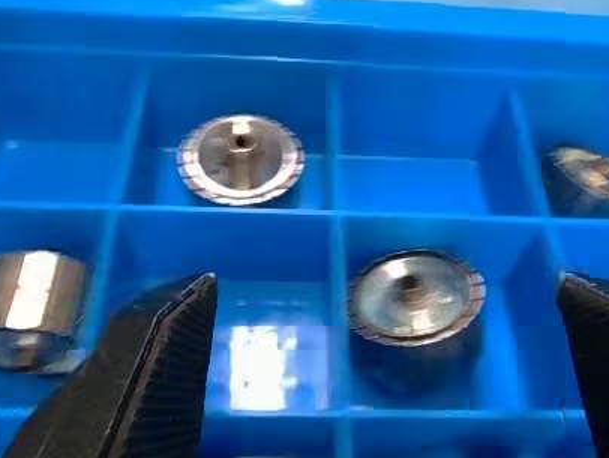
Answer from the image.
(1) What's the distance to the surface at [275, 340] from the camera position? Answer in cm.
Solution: 17 cm
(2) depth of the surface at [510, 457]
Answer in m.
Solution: 0.15 m
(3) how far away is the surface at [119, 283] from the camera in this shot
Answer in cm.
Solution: 15 cm
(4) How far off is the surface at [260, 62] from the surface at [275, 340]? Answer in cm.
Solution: 8 cm
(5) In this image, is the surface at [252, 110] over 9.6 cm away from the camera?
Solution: yep
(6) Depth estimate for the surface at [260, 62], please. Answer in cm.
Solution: 17 cm
